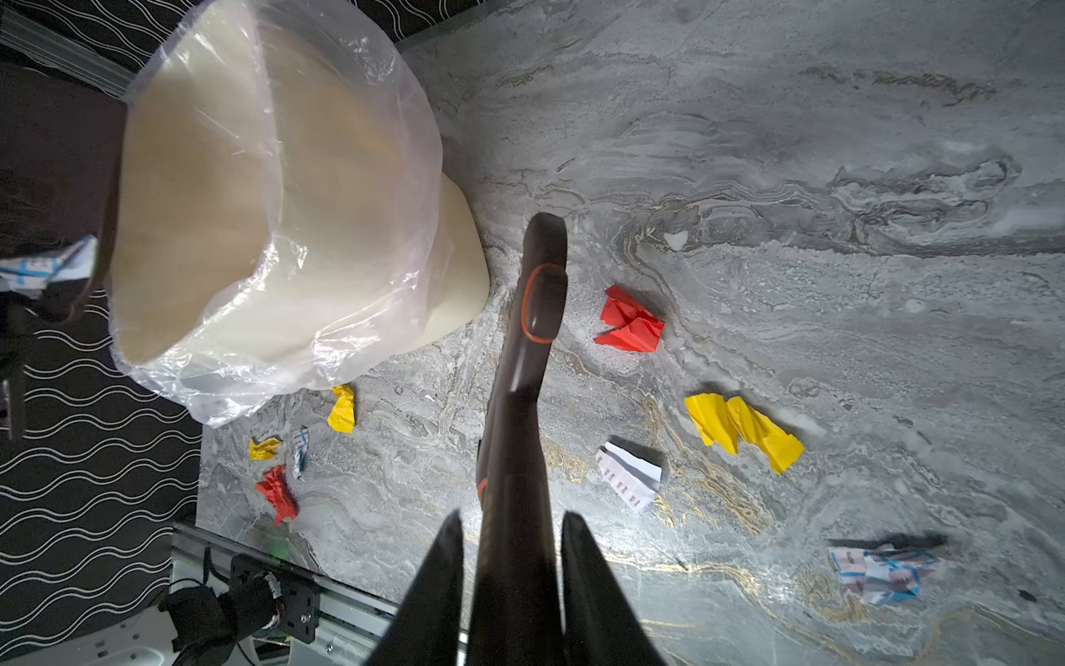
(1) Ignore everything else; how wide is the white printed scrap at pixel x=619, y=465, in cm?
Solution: 3.7 centimeters
